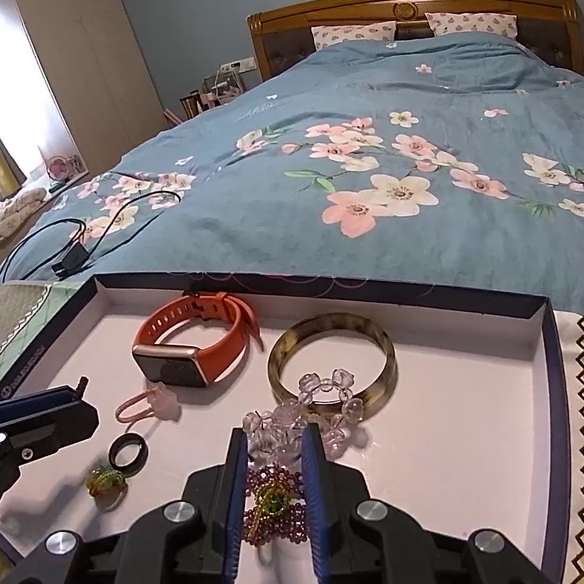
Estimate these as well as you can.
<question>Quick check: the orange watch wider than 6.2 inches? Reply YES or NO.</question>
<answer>NO</answer>
